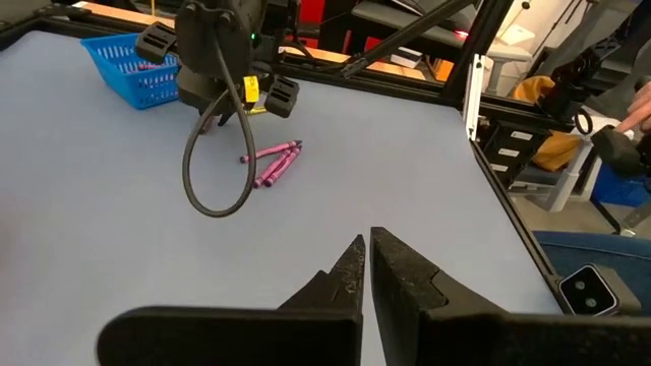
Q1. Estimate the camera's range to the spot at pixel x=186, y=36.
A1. about 0.253 metres

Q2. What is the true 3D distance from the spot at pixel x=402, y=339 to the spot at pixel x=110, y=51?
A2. about 0.550 metres

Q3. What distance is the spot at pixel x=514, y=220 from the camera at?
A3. about 0.431 metres

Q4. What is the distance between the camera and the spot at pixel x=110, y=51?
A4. about 0.457 metres

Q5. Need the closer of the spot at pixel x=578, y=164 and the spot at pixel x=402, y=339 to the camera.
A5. the spot at pixel x=402, y=339

